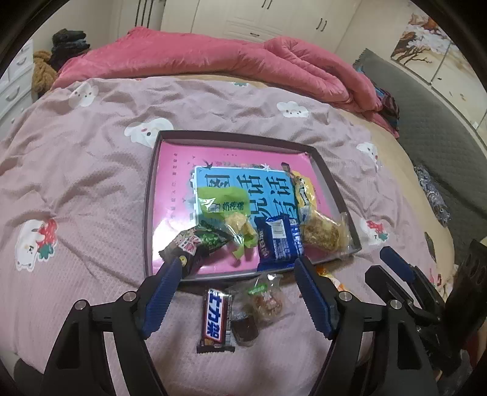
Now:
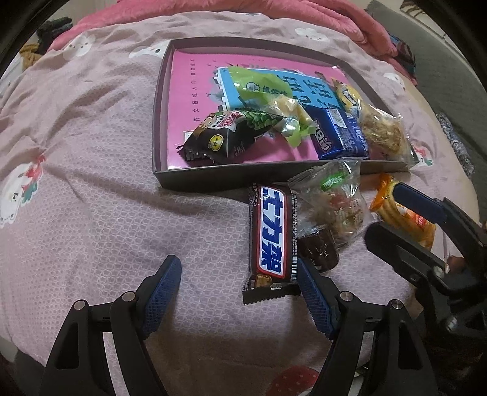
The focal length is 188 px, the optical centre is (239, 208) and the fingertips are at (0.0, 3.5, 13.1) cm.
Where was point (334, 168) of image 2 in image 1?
[259, 280]
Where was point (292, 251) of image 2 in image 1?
[226, 328]
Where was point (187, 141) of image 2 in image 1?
[165, 249]
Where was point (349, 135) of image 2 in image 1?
[286, 244]
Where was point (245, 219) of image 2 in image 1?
[199, 306]
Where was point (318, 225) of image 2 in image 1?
[246, 313]
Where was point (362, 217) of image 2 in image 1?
[280, 309]
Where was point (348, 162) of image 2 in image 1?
[272, 275]
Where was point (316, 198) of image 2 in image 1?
[245, 298]
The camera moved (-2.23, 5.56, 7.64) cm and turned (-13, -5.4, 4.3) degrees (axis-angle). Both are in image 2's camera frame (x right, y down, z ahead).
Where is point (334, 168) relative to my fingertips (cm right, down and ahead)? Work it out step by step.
Match in image 1: (259, 280)
Lens distortion: too large to triangulate
Depth by eye ≈ 11.1 cm
Right of the camera ≈ 6.3 cm
Down from the camera ≈ -2.7 cm
Offset = (right, down, depth) − fingertips = (6.3, -2.7, 11.1) − (0.0, 3.5, 13.1) = (6.3, -6.2, -2.0) cm
Between the fingers? no
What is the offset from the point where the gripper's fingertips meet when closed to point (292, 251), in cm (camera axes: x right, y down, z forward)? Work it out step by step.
Match in image 1: (226, 328)
Lens distortion: too large to triangulate
Depth by eye ≈ 11.2 cm
Right of the camera ≈ 3.3 cm
Down from the camera ≈ 2.7 cm
Offset = (right, down, depth) − fingertips = (3.3, 2.7, 11.2) − (0.0, 3.5, 13.1) = (3.3, -0.8, -1.9) cm
Between the fingers? maybe
